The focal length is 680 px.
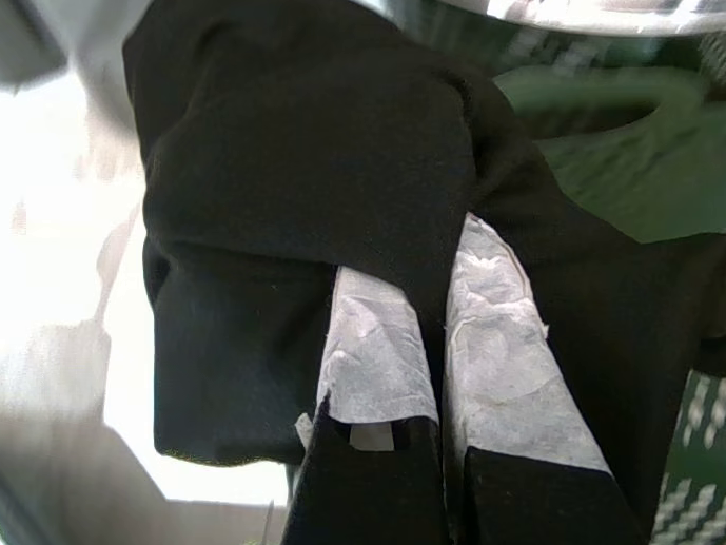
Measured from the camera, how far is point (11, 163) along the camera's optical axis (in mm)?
680

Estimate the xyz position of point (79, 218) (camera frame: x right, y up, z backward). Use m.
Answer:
(-0.272, 0.052, -0.672)

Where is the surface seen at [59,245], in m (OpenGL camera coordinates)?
(-0.287, 0.026, -0.664)

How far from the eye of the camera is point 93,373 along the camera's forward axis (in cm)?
63.8

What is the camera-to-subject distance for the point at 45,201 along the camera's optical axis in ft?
2.211

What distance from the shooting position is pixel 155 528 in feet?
2.007

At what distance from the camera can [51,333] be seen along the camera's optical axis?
64.4 cm

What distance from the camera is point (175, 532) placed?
61.2cm

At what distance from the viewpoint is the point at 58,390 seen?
63.2 centimetres

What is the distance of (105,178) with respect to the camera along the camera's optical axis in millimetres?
684

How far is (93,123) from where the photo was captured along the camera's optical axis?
27.39 inches

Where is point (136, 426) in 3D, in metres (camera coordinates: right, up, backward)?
(-0.203, -0.138, -0.632)
